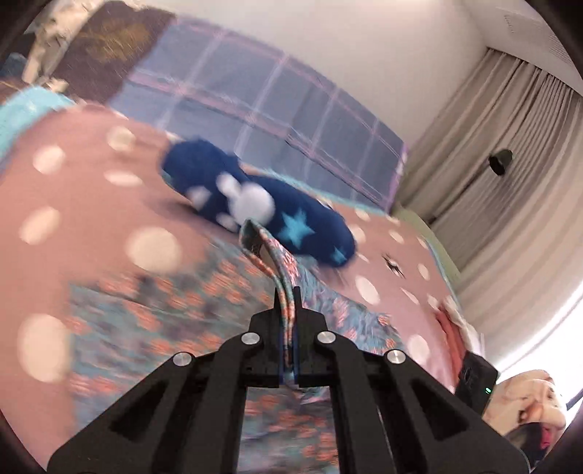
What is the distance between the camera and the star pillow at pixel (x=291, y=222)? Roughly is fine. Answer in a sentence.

It's about 344 mm away.

